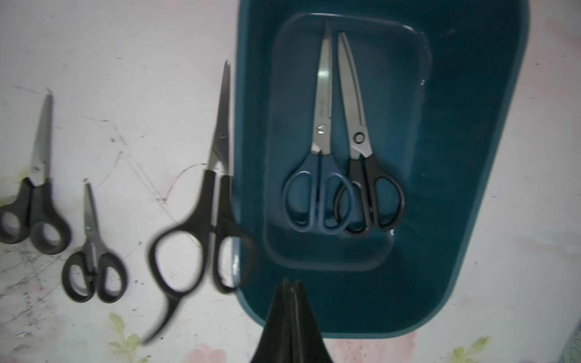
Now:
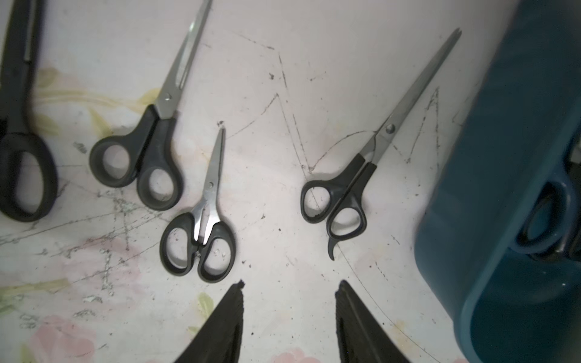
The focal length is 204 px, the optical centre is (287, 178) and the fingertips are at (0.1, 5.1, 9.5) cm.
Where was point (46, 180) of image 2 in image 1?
out of view
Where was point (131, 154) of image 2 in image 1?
[19, 216]
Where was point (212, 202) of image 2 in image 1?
[95, 239]
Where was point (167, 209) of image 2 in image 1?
[60, 251]
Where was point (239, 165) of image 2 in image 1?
[109, 208]
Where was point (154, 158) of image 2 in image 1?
[37, 215]
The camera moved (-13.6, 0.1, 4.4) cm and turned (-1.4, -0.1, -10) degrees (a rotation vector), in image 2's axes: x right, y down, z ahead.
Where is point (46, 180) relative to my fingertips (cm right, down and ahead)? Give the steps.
In image 1: out of view, so can't triangulate
Depth by eye: about 14.7 cm
Right of the camera = (x - centre x) * depth / focal length = (46 - 287) * 14.7 / 204 = -17.4 cm
Down from the camera = (y - centre y) * depth / focal length = (180 - 178) * 14.7 / 204 = 0.1 cm
From the fingertips = (right, down, depth) - fingertips = (-17.4, 0.1, 14.7) - (0.1, 5.1, 9.5) = (-17.5, -5.0, 5.2) cm
Is that point where the fingertips would close? no
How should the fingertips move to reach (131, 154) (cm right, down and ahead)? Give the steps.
In image 1: (19, 216)
Lens distortion: small
With the camera's turn undone = (19, 216) rotated by (1.4, 0.1, 10) degrees = (18, 164)
Parallax in x = 18 - 131 = -113 px
Pixels from centre = 18 - 287 = -269 px
Depth = (focal length * move right - pixels from centre * move ahead) / parallax = (204 * (-13.6) - (-269) * 4.4) / (-113) = (-2774.4 - (-1183.6)) / (-113) = -1590.8 / (-113) = 14.1 cm
Right of the camera: about -10.8 cm
Down from the camera: about -1.5 cm
From the fingertips = (right, down, depth) - fingertips = (-10.8, -1.5, 14.1) - (0.1, 5.1, 9.5) = (-10.9, -6.6, 4.6) cm
Is that point where the fingertips would close? no
